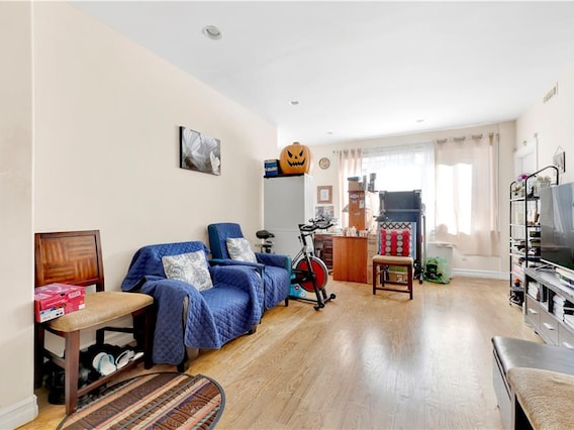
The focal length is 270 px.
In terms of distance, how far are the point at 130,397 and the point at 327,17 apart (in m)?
2.90

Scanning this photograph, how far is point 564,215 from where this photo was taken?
1940 millimetres

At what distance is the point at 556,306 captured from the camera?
6.59ft

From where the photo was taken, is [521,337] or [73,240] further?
[521,337]

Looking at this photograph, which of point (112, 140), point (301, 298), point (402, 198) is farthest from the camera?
point (402, 198)

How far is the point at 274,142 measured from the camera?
184 inches

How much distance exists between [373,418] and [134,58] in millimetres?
3217

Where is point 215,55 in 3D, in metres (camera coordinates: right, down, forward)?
(-0.66, -1.51, 2.59)

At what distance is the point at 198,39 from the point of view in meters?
2.37

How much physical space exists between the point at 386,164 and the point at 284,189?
241 cm

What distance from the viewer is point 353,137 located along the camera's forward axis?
5329 mm

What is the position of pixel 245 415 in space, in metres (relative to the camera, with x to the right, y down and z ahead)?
(-0.22, 1.09, 1.49)

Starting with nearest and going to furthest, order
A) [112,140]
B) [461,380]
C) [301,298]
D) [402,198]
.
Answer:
1. [461,380]
2. [112,140]
3. [301,298]
4. [402,198]

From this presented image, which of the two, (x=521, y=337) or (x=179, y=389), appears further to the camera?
(x=521, y=337)

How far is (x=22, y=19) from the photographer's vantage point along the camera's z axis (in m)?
1.50

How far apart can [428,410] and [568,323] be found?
4.23ft

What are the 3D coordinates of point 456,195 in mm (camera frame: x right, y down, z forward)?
(2997, -349, 4634)

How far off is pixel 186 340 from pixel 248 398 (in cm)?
57

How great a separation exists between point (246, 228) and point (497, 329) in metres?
3.09

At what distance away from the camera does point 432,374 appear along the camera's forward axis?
1791 millimetres

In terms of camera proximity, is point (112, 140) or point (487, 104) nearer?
point (112, 140)

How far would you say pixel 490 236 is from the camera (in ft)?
14.5

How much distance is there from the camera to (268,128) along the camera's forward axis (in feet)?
14.7
